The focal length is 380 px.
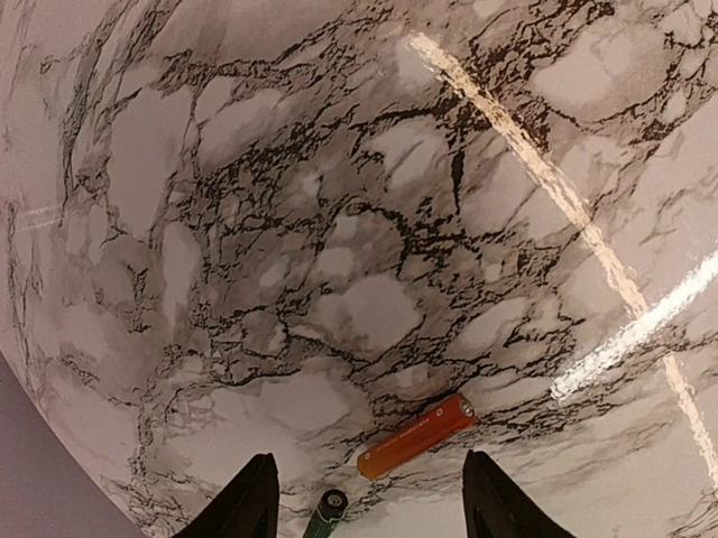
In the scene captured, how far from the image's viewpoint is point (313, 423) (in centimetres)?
12.5

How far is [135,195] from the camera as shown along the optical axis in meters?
0.119

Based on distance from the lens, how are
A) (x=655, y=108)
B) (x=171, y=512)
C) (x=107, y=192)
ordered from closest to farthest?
(x=655, y=108) < (x=107, y=192) < (x=171, y=512)

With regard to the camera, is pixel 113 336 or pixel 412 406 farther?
pixel 113 336

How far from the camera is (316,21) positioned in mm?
86

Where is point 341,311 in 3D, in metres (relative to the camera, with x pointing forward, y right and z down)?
(0.109, -0.007, 0.010)

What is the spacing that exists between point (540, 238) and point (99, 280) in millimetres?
169

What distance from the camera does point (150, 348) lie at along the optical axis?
0.457ft

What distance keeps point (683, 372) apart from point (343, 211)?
113mm

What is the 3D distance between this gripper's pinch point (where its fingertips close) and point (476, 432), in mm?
37

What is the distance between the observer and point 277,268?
11.0 cm

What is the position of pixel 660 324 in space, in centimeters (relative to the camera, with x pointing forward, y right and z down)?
(8.3, 8.2, 1.3)

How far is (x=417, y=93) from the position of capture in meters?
0.085

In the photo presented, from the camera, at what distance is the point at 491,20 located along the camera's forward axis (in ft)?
0.245

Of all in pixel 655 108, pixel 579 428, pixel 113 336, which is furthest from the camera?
pixel 113 336

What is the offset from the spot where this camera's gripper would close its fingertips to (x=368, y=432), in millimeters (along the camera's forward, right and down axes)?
(26, 0, -1)

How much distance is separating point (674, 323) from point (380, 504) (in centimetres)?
12.1

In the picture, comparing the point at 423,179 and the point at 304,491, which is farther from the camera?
the point at 304,491

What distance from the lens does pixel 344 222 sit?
0.101m

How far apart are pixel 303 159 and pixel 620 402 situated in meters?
0.117

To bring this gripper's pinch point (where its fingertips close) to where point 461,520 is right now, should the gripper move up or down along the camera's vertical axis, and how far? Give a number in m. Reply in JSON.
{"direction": "down", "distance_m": 0.041}

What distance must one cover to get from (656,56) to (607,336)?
0.076m

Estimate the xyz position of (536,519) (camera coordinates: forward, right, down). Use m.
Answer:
(0.058, 0.033, 0.047)

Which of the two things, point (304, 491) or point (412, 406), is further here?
point (304, 491)

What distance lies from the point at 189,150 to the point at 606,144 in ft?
0.393

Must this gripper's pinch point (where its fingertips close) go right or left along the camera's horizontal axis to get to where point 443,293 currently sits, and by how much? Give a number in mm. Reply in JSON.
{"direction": "right", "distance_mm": 20}

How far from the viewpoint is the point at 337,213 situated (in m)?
0.100
